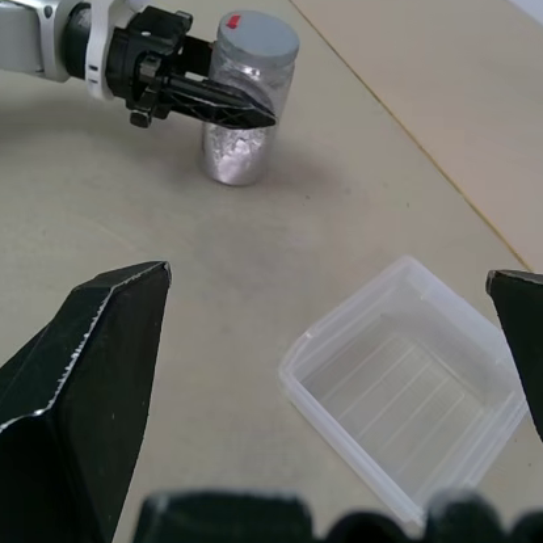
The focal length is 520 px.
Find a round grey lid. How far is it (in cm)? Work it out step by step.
Pixel: (260, 41)
Endpoints: (220, 27), (297, 52)
Span in the image = sqrt((297 - 220)**2 + (52 - 27)**2) = 81 px
Real span ~ 4.8 cm
Depth = focal length * real span / span in the image = 520 * 4.8 / 81 = 30.8 cm
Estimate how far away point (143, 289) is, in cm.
8.7
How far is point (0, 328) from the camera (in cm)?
26.4
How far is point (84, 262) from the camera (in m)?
0.303
